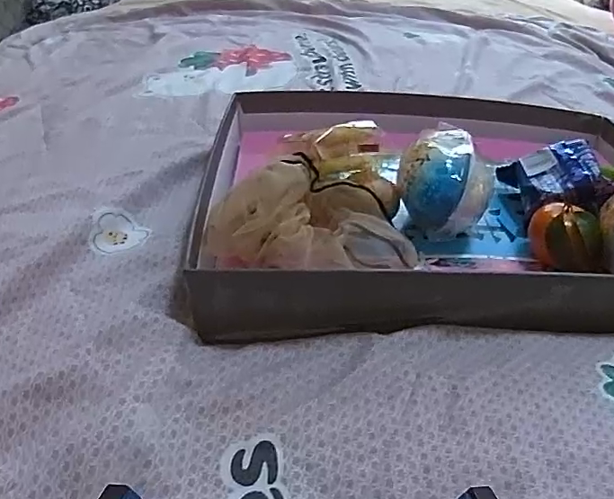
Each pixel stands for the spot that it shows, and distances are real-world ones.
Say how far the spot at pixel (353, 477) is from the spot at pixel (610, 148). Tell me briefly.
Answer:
It comes to 35.9 cm.
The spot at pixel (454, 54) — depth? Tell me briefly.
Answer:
The depth is 61.0 cm.
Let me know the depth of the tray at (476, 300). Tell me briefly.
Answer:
I'd say 22.5 cm.
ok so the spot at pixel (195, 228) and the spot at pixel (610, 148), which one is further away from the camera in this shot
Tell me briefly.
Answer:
That's the spot at pixel (610, 148).
